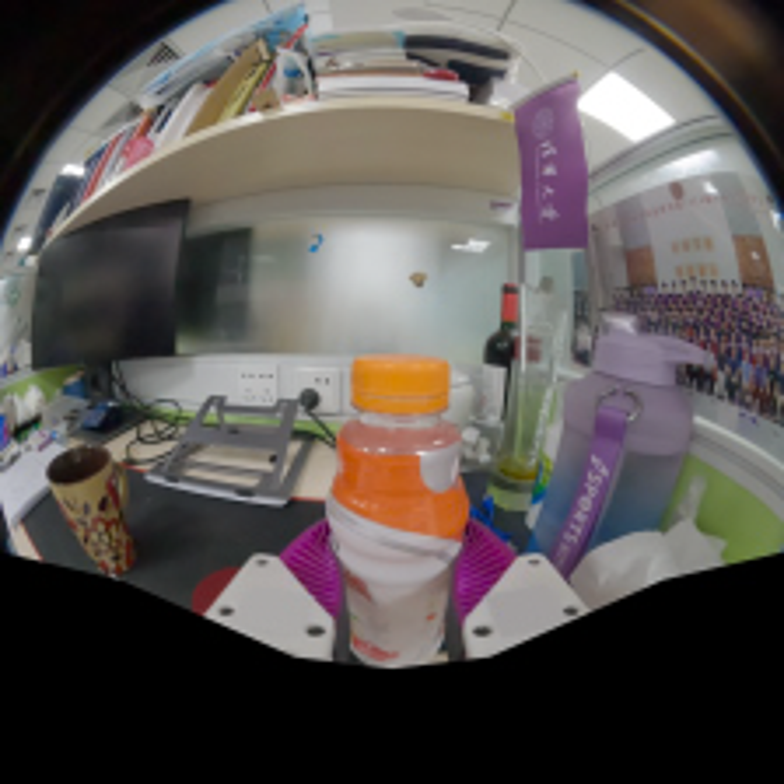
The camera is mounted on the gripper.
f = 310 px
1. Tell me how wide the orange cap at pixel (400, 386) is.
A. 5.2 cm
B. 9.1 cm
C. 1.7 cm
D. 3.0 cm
C
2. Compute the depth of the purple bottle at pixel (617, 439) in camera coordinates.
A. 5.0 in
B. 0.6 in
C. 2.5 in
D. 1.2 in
A
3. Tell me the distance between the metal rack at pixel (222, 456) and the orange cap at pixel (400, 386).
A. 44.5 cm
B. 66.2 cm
A
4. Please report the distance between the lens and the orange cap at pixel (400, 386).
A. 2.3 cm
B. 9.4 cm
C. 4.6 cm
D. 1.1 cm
B
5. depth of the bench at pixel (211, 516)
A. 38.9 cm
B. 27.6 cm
B
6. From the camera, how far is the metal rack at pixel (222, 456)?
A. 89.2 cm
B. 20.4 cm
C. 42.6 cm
C
